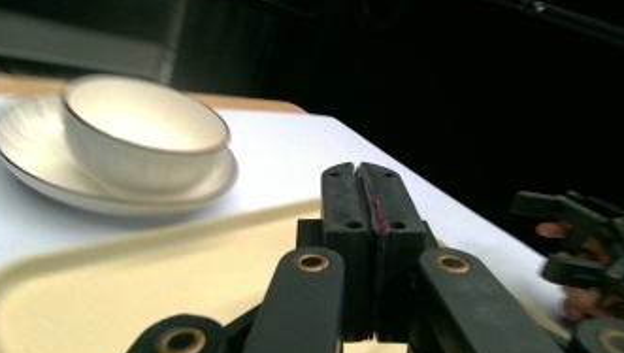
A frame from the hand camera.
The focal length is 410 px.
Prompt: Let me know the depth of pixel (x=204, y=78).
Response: approximately 80.5in

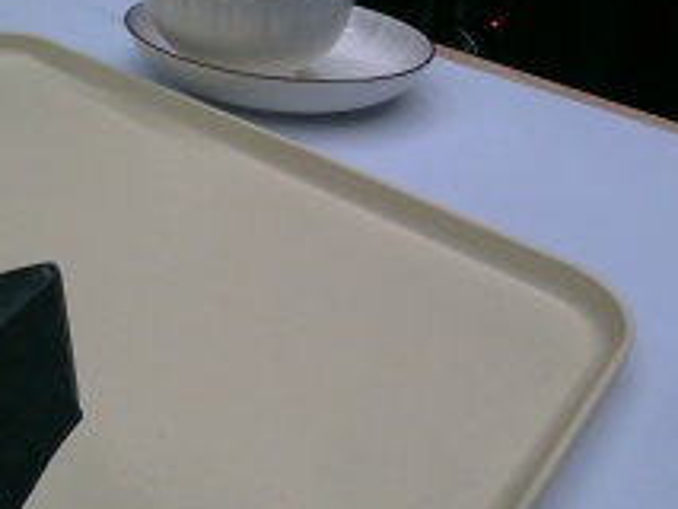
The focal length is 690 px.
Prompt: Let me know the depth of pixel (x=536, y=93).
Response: approximately 17.6in

